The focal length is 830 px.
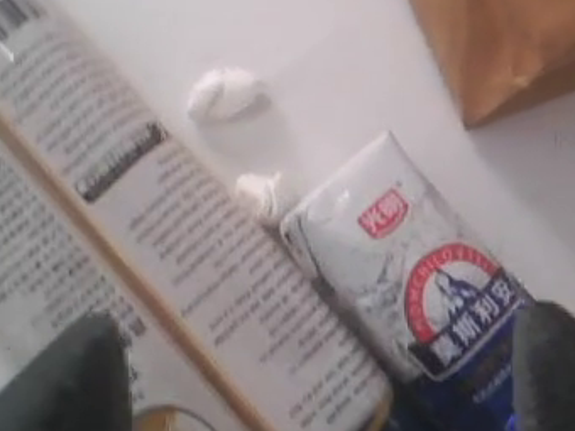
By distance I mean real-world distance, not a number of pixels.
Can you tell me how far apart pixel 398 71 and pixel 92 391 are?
0.243 metres

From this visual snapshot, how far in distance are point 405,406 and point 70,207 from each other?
124 mm

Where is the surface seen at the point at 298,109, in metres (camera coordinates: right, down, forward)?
(0.004, -0.041, 0.315)

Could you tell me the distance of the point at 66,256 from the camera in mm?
268

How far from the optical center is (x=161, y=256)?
0.888 ft

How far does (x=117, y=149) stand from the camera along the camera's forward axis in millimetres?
271

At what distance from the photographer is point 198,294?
0.270 meters

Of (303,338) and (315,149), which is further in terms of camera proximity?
(315,149)

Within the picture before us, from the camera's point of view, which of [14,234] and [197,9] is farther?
[197,9]

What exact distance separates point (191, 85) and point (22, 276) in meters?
0.093

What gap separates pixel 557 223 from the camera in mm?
323

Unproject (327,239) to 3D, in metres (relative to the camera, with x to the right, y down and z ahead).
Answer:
(0.013, 0.007, 0.264)

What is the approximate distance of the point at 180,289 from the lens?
10.63 inches

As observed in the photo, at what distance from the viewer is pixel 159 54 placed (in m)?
0.311

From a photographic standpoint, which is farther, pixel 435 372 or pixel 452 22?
pixel 452 22

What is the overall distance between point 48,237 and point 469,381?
0.455ft

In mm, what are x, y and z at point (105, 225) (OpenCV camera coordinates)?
(-58, 3, 270)

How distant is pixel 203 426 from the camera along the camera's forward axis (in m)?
0.264

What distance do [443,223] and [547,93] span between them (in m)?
0.077

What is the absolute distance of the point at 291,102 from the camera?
1.034ft

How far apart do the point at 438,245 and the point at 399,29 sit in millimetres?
106
